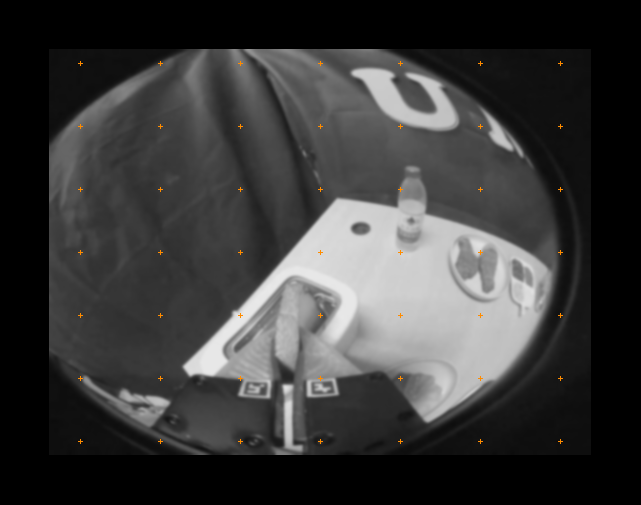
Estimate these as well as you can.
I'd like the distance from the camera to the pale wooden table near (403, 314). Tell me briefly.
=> Estimated at 32.4 cm.
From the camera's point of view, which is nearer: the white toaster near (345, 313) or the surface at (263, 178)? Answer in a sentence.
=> The white toaster near (345, 313) is closer to the camera.
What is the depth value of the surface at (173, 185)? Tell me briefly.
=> Around 36.0 cm.
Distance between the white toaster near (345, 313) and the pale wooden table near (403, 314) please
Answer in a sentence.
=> They're about 20.9 cm apart.
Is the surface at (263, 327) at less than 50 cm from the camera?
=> yep
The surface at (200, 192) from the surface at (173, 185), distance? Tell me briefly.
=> Best guess: 9.2 cm.
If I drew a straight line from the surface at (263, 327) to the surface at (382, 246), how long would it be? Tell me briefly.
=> About 37.8 cm apart.
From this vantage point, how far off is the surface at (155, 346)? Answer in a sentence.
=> It's roughly 37.2 cm from the lens.
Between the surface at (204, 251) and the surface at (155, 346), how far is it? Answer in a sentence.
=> They're about 46.5 cm apart.
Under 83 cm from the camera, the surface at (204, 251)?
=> yep
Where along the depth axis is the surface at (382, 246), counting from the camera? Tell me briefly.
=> Roughly 47.1 cm from the viewpoint.
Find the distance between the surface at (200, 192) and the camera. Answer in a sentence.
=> The camera is 43.2 cm from the surface at (200, 192).
